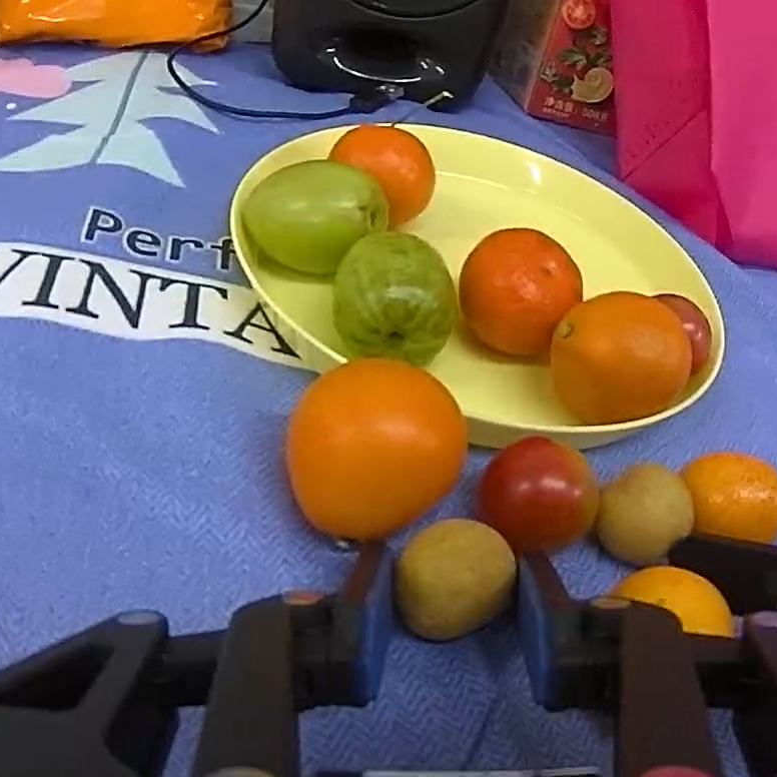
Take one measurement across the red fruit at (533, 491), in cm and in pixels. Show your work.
Actual span ≈ 2.9 cm
Endpoints: (495, 456), (583, 537)
Span in pixels = sqrt((583 - 495)^2 + (537 - 456)^2) = 120 px
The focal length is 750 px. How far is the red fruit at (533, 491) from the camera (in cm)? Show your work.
Distance from the camera = focal length * actual span / span in pixels = 750 * 2.9 / 120 = 18.1 cm
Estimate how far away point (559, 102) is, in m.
0.423
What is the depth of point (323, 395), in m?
0.163
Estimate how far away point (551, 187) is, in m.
0.333
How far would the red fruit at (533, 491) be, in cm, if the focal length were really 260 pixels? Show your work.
Distance from the camera = focal length * actual span / span in pixels = 260 * 2.9 / 120 = 6.3 cm
